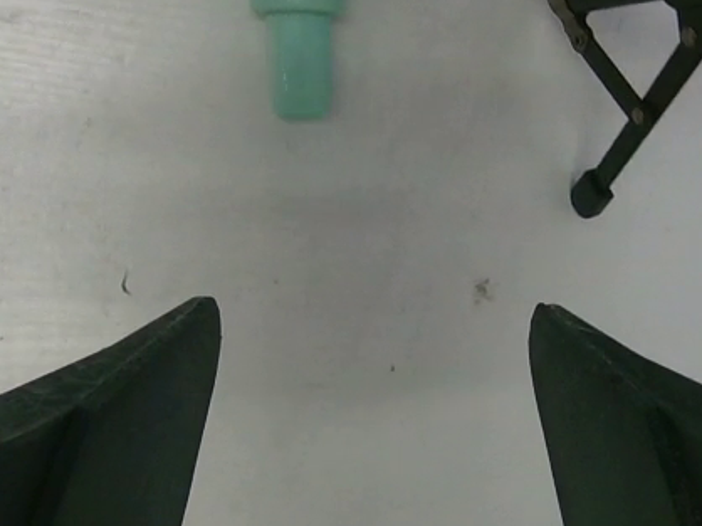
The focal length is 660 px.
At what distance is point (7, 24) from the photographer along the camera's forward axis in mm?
211

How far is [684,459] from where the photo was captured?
7.2 cm

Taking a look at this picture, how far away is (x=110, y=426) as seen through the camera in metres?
0.092

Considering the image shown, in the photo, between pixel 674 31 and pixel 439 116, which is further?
pixel 674 31

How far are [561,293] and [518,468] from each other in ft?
0.286

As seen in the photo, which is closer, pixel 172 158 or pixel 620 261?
pixel 172 158

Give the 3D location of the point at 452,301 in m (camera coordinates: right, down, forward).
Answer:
(0.044, 0.016, 0.283)

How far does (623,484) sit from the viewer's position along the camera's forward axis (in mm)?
90

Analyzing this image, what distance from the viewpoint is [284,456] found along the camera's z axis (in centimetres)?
27.8

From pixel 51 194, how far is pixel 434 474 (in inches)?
7.79

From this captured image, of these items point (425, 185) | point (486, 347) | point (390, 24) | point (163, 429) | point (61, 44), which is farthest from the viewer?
point (486, 347)

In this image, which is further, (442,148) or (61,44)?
(442,148)

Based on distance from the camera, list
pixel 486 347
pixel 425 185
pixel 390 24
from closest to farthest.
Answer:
pixel 390 24 < pixel 425 185 < pixel 486 347

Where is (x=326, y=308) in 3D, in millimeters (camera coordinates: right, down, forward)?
(-9, 18, 267)

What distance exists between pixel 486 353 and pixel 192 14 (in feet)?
0.604

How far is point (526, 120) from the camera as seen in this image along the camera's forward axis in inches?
10.75

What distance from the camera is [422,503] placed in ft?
0.998

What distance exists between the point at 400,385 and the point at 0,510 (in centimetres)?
22.8

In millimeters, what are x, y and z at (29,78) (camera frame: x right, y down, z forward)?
(-105, -60, 217)

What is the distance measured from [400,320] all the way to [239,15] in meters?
0.135

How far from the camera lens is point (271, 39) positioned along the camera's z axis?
8.60 inches

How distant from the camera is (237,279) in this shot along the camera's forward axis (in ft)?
0.833

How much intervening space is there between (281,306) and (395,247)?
0.051m
